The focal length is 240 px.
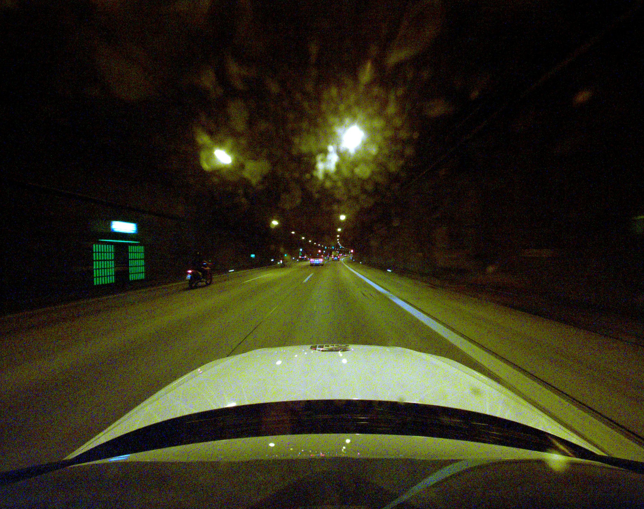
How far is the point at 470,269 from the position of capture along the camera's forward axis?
1005cm

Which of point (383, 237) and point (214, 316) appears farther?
point (383, 237)

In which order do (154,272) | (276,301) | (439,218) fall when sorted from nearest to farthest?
(276,301) → (439,218) → (154,272)

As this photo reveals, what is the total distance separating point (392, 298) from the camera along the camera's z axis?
8160 mm

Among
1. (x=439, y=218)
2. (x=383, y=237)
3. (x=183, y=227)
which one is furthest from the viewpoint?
(x=383, y=237)

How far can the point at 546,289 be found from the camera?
661cm

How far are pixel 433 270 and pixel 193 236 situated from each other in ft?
55.5

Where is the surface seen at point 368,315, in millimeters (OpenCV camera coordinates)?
(1047, 1529, 6015)

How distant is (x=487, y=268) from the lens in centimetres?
905

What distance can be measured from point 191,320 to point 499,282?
31.7 ft

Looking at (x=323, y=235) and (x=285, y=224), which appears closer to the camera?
(x=285, y=224)

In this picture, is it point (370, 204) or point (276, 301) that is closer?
point (276, 301)

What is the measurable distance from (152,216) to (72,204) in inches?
171

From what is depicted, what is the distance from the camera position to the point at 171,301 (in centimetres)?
824

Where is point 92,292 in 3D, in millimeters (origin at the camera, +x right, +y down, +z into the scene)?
(-9783, 1608, 10065)

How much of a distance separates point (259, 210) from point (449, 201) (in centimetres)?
1571

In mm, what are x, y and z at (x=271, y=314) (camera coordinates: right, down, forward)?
(-1426, 1574, 6271)

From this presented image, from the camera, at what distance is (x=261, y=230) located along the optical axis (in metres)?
31.8

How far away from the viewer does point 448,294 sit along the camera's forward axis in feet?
28.6

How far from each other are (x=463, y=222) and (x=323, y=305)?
711 centimetres

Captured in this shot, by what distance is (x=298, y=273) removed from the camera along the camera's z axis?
1987 centimetres

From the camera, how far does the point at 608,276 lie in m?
5.12

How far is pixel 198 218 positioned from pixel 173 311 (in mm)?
14203
